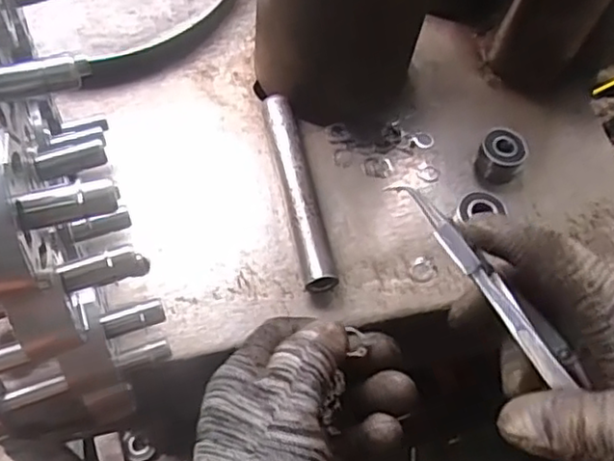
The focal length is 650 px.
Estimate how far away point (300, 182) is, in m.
0.41
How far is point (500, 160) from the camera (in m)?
0.44
